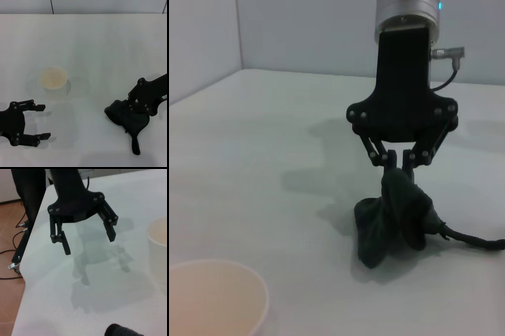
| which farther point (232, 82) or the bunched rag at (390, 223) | point (232, 82) |
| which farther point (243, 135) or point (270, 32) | point (270, 32) |
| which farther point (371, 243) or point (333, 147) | point (333, 147) |
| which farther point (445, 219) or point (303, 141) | point (303, 141) |
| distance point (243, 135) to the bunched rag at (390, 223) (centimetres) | 31.9 |
